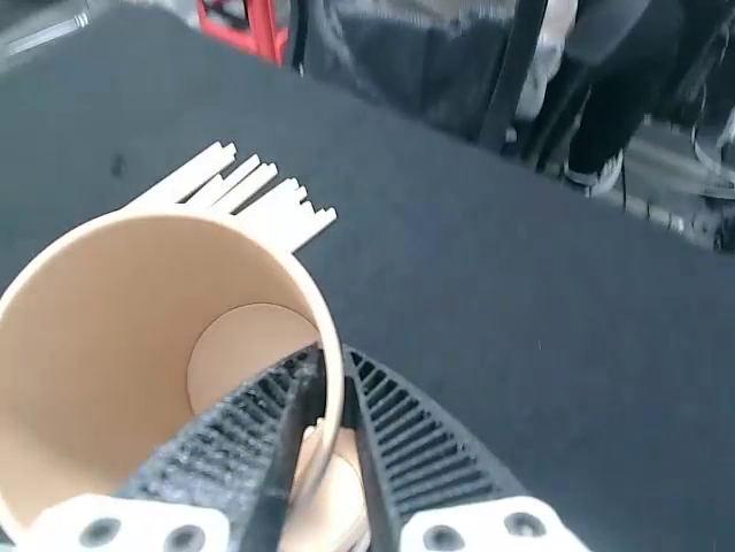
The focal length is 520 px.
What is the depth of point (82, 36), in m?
0.604
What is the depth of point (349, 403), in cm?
12.0
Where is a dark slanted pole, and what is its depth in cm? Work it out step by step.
Position in the image: (524, 69)
Edge pixels: (500, 70), (526, 77)
Size in the image = sqrt((526 - 500)**2 + (77 - 70)**2) = 27 px
True size ~ 3.7 cm
Depth = focal length * true size / size in the image = 520 * 3.7 / 27 = 71.3 cm
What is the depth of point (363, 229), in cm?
46.0
